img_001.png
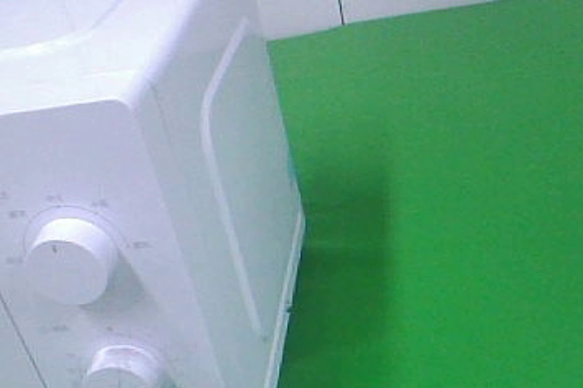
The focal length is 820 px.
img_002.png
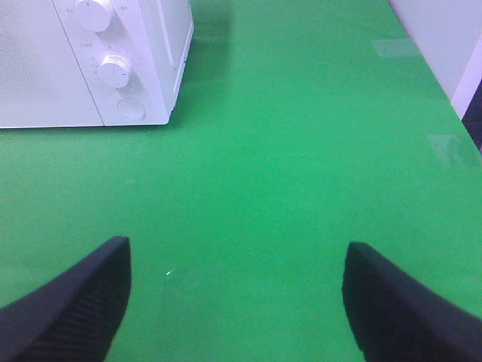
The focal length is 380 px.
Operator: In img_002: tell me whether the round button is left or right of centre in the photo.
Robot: left
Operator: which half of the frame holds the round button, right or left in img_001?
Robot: left
